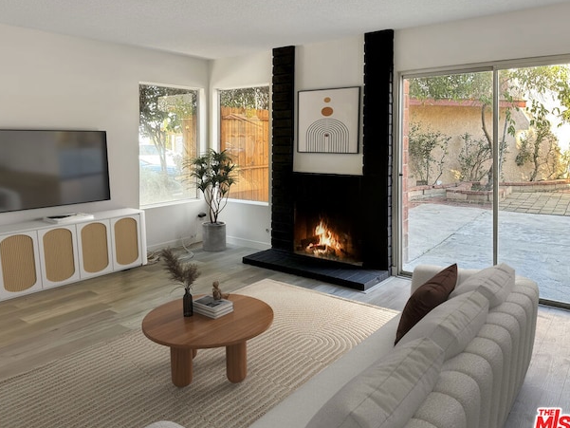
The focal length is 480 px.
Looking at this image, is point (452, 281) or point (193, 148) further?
point (193, 148)

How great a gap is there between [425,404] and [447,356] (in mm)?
330

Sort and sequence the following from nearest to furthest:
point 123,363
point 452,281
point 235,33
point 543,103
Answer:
point 452,281
point 123,363
point 543,103
point 235,33

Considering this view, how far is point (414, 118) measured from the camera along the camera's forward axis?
4.82 metres

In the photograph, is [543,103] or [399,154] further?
[399,154]

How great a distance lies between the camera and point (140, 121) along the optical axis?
19.0 ft

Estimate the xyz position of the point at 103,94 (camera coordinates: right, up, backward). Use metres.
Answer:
(-1.99, 1.31, -5.27)

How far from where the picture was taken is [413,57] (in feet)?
15.3

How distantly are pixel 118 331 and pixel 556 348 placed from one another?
310cm

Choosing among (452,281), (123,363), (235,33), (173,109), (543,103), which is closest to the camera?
(452,281)

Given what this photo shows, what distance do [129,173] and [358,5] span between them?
3212mm

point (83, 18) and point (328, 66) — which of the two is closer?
point (83, 18)

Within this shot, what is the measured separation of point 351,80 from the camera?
16.7ft

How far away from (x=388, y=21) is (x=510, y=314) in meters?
3.10

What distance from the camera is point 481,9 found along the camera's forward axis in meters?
3.98

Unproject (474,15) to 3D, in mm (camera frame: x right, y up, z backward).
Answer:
(1633, 1707, -4164)

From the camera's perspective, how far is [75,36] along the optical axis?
494 cm

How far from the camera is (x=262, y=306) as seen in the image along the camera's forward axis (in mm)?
3035

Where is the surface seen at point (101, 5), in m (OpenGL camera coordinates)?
(-1.46, 1.66, -3.82)

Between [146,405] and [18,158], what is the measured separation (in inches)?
119

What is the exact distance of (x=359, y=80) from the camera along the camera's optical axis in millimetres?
5020

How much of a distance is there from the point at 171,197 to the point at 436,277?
4.52 meters

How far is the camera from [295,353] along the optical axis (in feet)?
10.6
